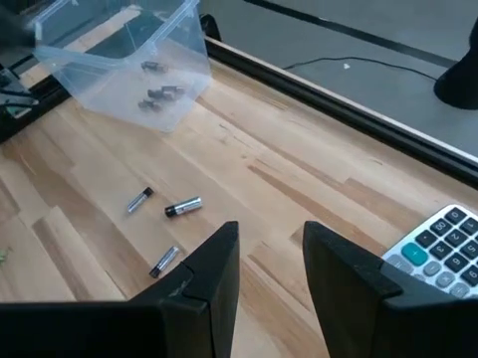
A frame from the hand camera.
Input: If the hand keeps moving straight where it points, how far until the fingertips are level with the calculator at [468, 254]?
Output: 17.1 cm more.
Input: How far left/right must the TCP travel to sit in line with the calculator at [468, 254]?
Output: Just about 20.6 cm to the right.
